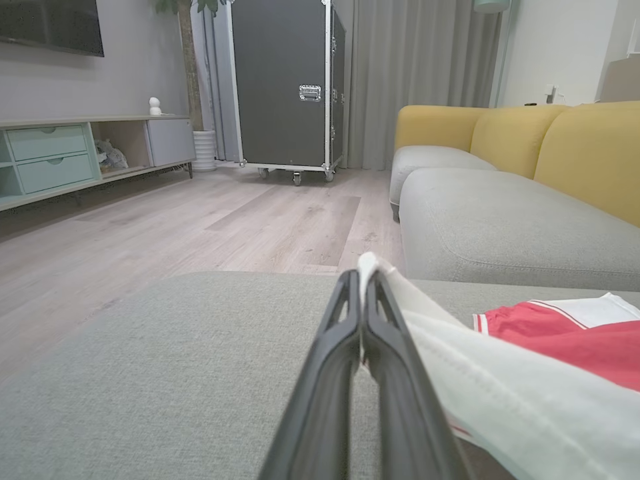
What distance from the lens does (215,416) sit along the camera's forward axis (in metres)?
0.224

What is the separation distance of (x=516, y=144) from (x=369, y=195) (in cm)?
106.8

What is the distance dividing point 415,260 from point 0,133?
1.814 m

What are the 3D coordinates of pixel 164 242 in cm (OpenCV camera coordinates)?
(-69.3, 1.2, 154.9)

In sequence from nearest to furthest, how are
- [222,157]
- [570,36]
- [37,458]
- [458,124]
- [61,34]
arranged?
[37,458], [570,36], [61,34], [458,124], [222,157]

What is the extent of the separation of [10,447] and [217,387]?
0.131 m

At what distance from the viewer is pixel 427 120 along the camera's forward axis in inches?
101.01

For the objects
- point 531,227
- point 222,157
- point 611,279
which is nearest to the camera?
point 611,279

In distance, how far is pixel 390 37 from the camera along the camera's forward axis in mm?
3166

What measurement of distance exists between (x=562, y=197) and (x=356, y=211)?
123.3 centimetres

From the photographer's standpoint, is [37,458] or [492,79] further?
[492,79]

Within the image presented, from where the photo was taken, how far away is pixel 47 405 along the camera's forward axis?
0.249 metres

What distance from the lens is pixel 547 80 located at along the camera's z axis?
196.3 centimetres

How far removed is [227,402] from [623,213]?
1120 mm

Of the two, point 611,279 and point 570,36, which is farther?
point 570,36

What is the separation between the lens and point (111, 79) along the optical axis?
245.3 cm

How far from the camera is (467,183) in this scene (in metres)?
1.065

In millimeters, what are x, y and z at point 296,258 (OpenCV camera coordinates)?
(-95, 76, 1370)

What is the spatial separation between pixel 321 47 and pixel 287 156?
799 millimetres

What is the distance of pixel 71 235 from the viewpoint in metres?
1.626

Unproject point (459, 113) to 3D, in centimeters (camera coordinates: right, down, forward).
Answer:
(110.1, -100.8, 250.1)

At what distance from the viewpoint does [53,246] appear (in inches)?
59.22

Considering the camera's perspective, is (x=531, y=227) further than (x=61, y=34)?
No
